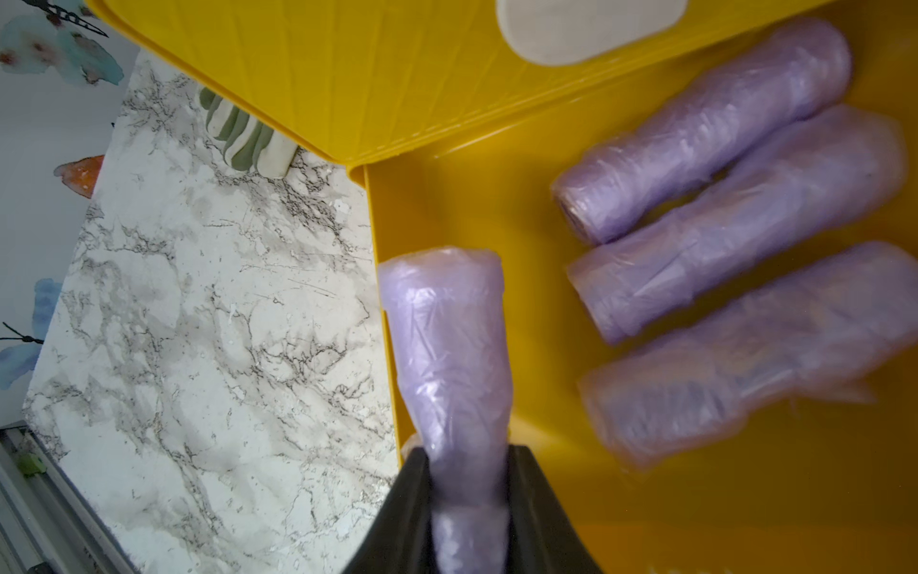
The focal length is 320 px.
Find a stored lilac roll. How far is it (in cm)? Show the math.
Position in the image: (770, 88)
Edge pixels: (683, 91), (727, 163)
Span in pixels = √((727 - 683)² + (163 - 91)²) = 84 px
True span ≈ 3.0 cm
Distance from the camera = focal length · true span / span in pixels = 320 · 3.0 / 84 = 11.4 cm
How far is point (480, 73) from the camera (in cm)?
8.5
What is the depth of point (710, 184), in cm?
12.7
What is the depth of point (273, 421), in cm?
22.3
